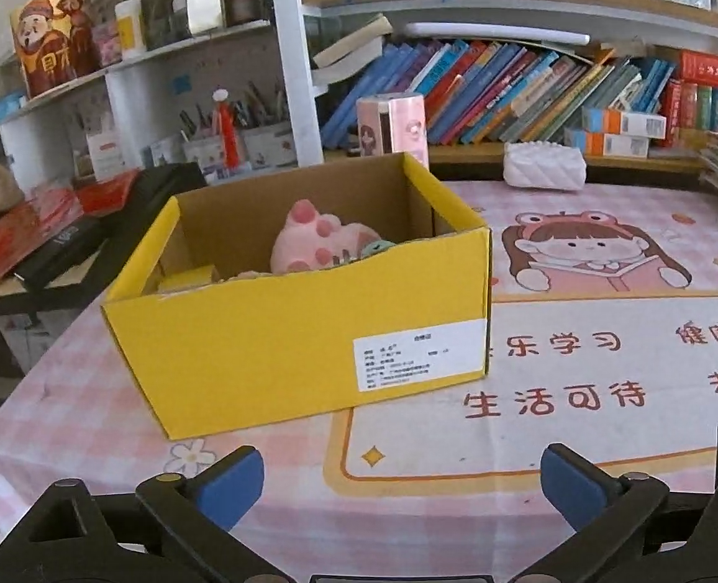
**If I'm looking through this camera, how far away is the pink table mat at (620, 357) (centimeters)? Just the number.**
32.1

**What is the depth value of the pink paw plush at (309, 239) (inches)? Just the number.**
16.3

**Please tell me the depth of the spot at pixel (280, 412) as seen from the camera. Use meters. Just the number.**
0.308

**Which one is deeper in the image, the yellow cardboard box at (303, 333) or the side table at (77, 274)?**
side table

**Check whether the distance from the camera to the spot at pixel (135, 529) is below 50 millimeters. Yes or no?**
no

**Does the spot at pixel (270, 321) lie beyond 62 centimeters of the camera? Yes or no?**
no

